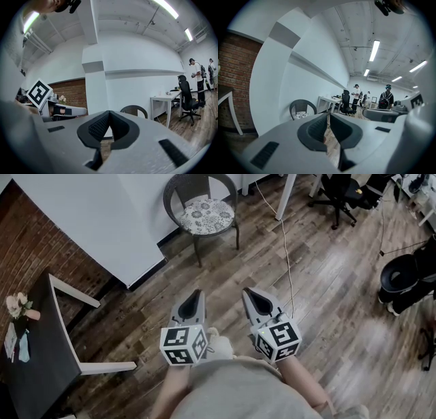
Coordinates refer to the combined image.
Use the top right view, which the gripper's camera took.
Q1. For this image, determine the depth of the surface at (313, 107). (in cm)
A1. I'd say 110.0 centimeters.

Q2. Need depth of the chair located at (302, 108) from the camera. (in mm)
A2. 1029 millimeters from the camera.

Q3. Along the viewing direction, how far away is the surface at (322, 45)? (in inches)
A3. 44.5 inches from the camera.

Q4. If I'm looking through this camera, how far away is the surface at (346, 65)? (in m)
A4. Close to 3.485 meters.

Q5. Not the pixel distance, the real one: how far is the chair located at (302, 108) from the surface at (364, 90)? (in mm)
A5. Roughly 5201 millimeters.

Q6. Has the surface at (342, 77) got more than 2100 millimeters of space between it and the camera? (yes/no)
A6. yes

